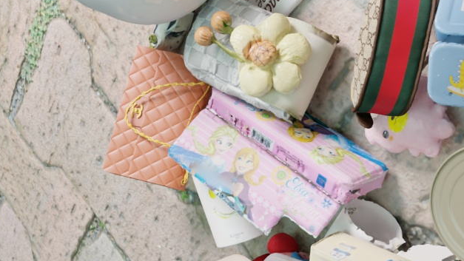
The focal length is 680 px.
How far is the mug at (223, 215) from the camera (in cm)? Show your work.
Edge pixels: (192, 176), (263, 234)
Actual size ≈ 12.1 cm
Size in pixels = √((263 - 192)² + (234 - 176)²) = 92 px
Distance = focal length × actual size / size in pixels = 680 × 12.1 / 92 = 89.4 cm
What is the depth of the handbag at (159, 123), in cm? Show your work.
Edge pixels: (175, 53), (142, 181)
Actual size ≈ 17.5 cm
Size in pixels = √((175 - 142)² + (181 - 53)²) = 132 px
Distance = focal length × actual size / size in pixels = 680 × 17.5 / 132 = 90.2 cm
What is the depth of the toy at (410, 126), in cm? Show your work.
Edge pixels: (364, 133), (427, 83)
Actual size ≈ 8.4 cm
Size in pixels = √((427 - 364)² + (133 - 83)²) = 80 px
Distance = focal length × actual size / size in pixels = 680 × 8.4 / 80 = 71.4 cm
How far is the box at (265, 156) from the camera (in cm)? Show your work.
Edge pixels: (212, 92), (363, 195)
Actual size ≈ 21.0 cm
Size in pixels = √((363 - 212)² + (195 - 92)²) = 183 px
Distance = focal length × actual size / size in pixels = 680 × 21.0 / 183 = 78.0 cm
